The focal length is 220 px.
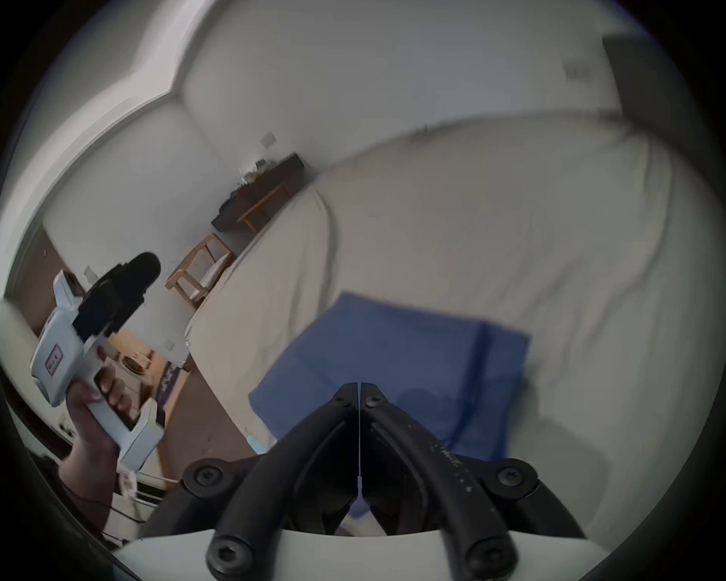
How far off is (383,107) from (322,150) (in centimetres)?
64.4

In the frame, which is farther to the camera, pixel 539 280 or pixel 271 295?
pixel 271 295

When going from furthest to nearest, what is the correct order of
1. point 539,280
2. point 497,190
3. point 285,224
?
1. point 285,224
2. point 497,190
3. point 539,280

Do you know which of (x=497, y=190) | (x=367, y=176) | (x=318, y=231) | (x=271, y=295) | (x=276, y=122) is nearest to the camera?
(x=497, y=190)

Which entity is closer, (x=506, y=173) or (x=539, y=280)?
(x=539, y=280)

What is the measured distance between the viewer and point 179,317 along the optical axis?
5.040ft

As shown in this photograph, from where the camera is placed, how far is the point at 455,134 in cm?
61.2

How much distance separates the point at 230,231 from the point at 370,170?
5.752 feet

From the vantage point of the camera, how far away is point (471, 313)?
0.207m

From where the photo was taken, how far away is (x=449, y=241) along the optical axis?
292 millimetres

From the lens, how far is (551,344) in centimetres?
14.2

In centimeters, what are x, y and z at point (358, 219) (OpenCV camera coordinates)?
(-1.0, -16.6, 49.2)

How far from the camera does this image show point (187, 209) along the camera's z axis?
62.33 inches

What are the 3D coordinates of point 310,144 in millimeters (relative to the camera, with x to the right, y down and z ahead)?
(-431, -1187, 1477)

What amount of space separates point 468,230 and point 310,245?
388 mm

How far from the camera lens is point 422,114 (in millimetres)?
973

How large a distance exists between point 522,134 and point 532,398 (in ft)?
2.221

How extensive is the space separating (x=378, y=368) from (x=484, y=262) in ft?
0.577

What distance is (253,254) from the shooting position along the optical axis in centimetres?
80.0

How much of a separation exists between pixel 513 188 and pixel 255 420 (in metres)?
0.546

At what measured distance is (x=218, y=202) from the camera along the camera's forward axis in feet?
5.939

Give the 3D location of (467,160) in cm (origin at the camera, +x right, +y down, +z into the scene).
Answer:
(25.6, -31.9, 43.4)
